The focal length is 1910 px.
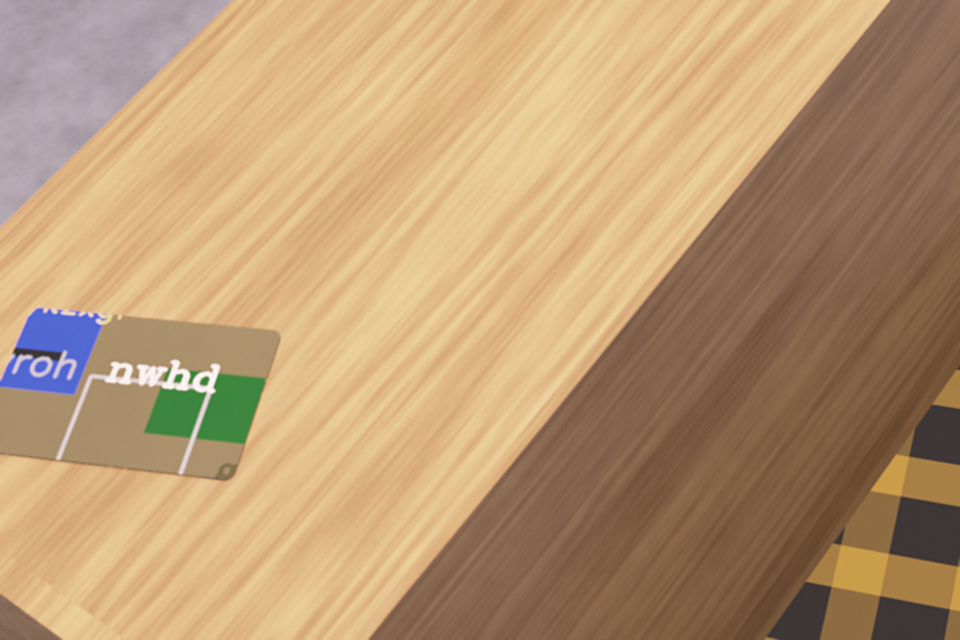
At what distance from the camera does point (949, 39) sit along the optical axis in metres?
0.69

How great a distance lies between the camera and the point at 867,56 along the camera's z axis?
63.4cm

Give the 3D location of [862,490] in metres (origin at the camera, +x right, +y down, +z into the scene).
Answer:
(0.172, 0.077, 0.856)

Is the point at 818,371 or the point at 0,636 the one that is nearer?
the point at 0,636

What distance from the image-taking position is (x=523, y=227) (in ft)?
1.96

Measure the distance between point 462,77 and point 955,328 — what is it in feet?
1.07

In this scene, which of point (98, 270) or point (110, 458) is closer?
point (110, 458)

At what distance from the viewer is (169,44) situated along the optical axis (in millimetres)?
2136

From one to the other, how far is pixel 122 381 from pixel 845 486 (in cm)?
36.7

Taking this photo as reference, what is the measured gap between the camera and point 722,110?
0.61m

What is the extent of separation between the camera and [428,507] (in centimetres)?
54.5

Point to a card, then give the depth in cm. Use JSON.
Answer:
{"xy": [134, 392], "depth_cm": 58.5}

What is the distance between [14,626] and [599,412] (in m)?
0.19

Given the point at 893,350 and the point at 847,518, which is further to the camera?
the point at 847,518

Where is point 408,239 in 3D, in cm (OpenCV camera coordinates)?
(-2.3, -2.5, 60.3)

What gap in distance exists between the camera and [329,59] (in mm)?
656

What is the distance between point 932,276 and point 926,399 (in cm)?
9.5

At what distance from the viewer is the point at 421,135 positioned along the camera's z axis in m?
0.63
